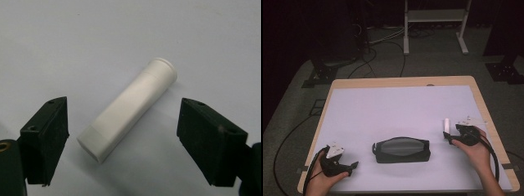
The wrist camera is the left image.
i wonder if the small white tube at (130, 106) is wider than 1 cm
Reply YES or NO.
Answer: YES.
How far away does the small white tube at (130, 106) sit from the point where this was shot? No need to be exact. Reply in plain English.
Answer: The depth of the small white tube at (130, 106) is 5 in.
